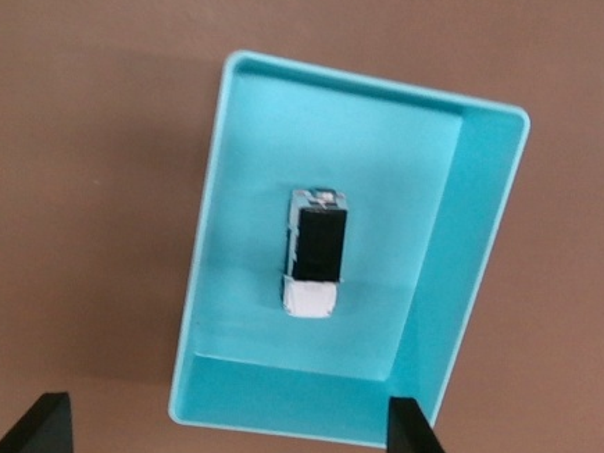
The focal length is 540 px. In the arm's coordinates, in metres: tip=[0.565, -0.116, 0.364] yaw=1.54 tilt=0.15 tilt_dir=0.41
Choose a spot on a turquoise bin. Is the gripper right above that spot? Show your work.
Turquoise bin: at (422, 160)
Spot straight below the gripper: (230, 184)
Error right in the picture ~ 0.187 m
Error up in the picture ~ 0.019 m
Picture right, in the arm's axes = (cos(yaw), sin(yaw)) = (cos(1.54), sin(1.54)) = (0.031, 1.000)
Picture up, in the arm's axes = (-sin(yaw), cos(yaw)) = (-1.000, 0.031)
Move = error right * picture right + error up * picture up = 0.187 * (0.031, 1.000) + 0.019 * (-1.000, 0.031) = (-0.013, 0.188) m
New position = tip + move = (0.565, -0.116) + (-0.013, 0.188) = (0.552, 0.072) m
Distance to move = sqrt((-0.013)**2 + 0.188**2) = 0.188 m
Lined up (within 0.02 m)? 0.188 >= 0.02, so no
